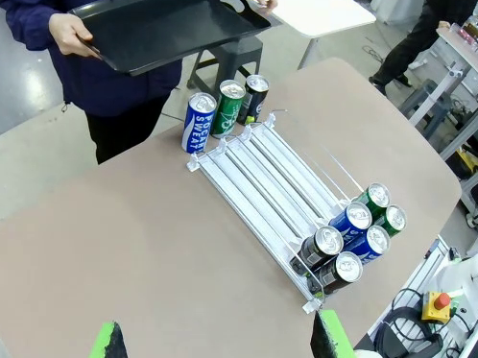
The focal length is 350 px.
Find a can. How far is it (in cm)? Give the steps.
Location: (202, 104)
Opposite edges: (185, 121), (210, 125)
Apparent size = sqrt((210 - 185)^2 + (125 - 121)^2) = 25 px
Physical size ≈ 4.8 cm
Depth = focal length * physical size / apparent size = 350 * 4.8 / 25 = 67.2 cm
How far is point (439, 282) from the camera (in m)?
0.836
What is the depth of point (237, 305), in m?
0.604
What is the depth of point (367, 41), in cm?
266.0
